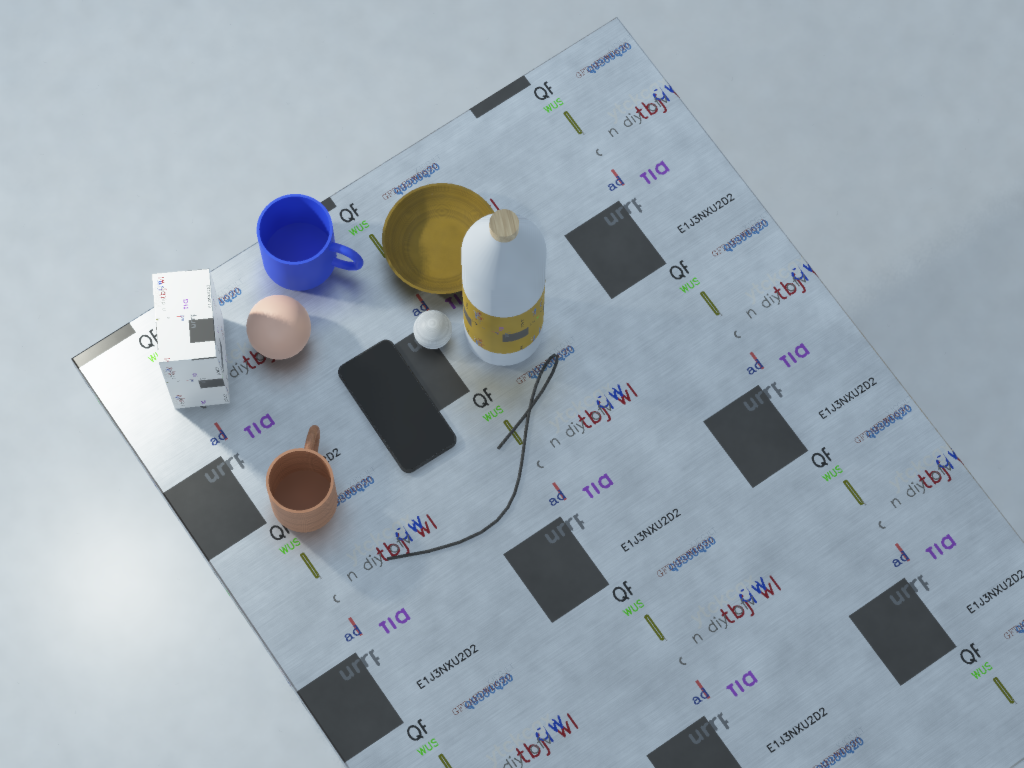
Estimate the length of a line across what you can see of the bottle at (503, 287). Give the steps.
Real size ≈ 8.6 cm
Opposite edges: (462, 287), (544, 287)
Size in the image = 544 − 462 = 82 px
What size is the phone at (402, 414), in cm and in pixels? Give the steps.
Real size ≈ 14.4 cm
Opposite edges: (362, 353), (432, 459)
Size in the image = √((432 − 362)² + (459 − 353)²) = 127 px
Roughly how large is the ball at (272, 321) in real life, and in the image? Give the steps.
Real size ≈ 7.0 cm
Opposite edges: (255, 304), (300, 349)
Size in the image = √((300 − 255)² + (349 − 304)²) = 64 px
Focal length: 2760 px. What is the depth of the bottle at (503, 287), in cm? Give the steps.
Depth = focal length × real size / size in the image = 2760 × 8.6 / 82 = 289.5 cm
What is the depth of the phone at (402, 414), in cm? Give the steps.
Depth = focal length × real size / size in the image = 2760 × 14.4 / 127 = 312.9 cm
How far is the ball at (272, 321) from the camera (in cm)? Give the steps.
Depth = focal length × real size / size in the image = 2760 × 7.0 / 64 = 301.9 cm
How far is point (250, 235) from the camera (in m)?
3.76
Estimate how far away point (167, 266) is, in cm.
374.4
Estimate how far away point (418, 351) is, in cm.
306.2
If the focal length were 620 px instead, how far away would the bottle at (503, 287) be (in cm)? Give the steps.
Depth = focal length × real size / size in the image = 620 × 8.6 / 82 = 65.0 cm
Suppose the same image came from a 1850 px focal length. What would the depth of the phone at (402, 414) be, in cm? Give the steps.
Depth = focal length × real size / size in the image = 1850 × 14.4 / 127 = 209.8 cm
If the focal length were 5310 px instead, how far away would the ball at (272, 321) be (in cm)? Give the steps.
Depth = focal length × real size / size in the image = 5310 × 7.0 / 64 = 580.8 cm
